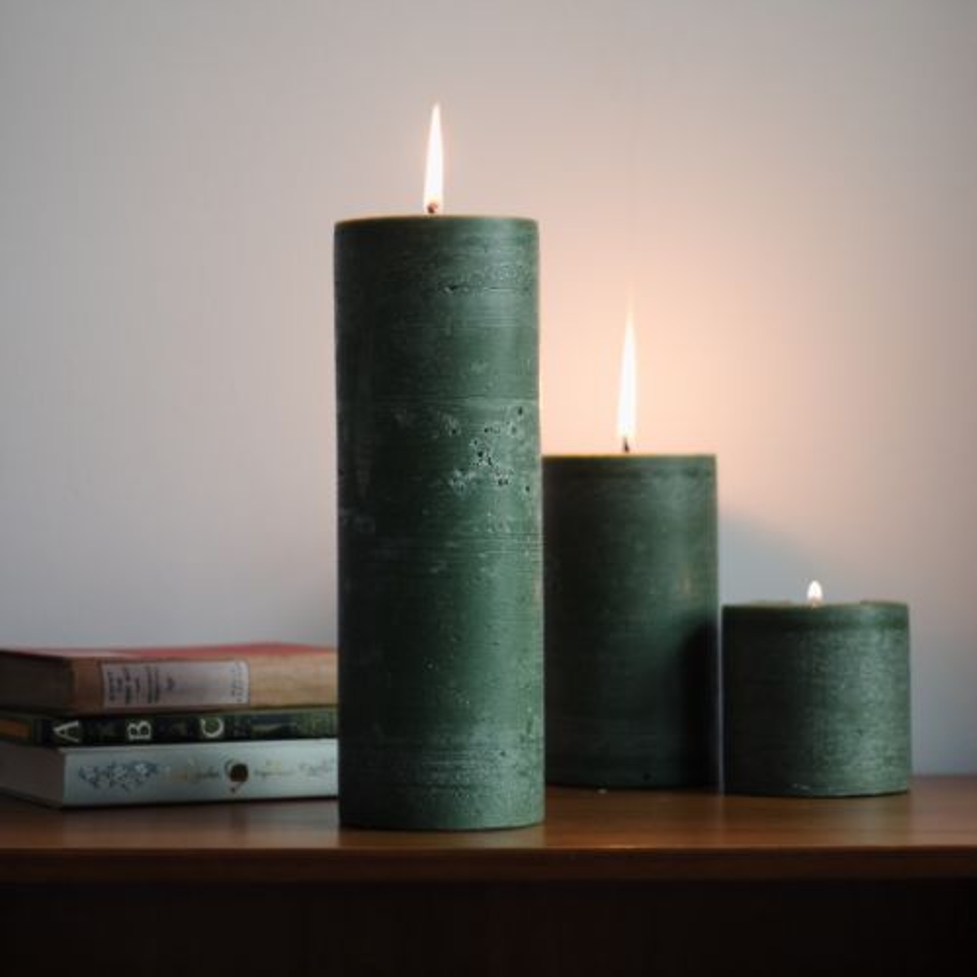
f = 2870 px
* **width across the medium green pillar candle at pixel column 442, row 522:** 0.08 metres.
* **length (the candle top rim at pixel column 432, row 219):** 0.08 metres.
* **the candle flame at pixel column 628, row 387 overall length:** 0.07 metres.
